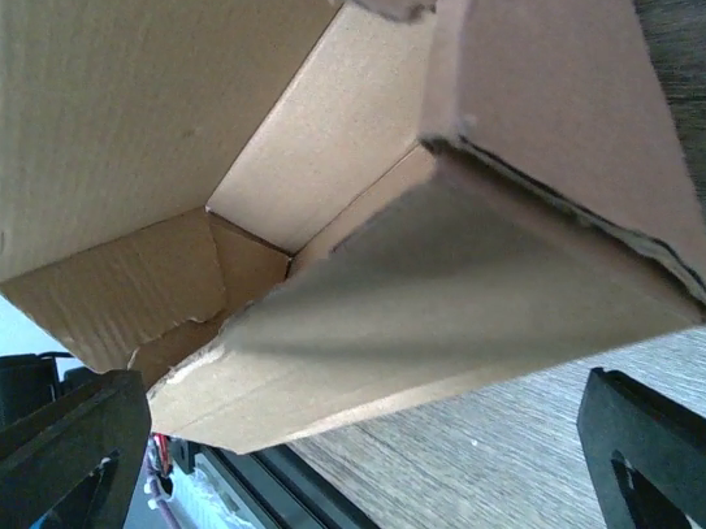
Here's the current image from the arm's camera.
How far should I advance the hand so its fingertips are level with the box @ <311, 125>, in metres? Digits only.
0.099
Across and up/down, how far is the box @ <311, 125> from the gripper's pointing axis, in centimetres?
1.8 to the left, 2.6 up
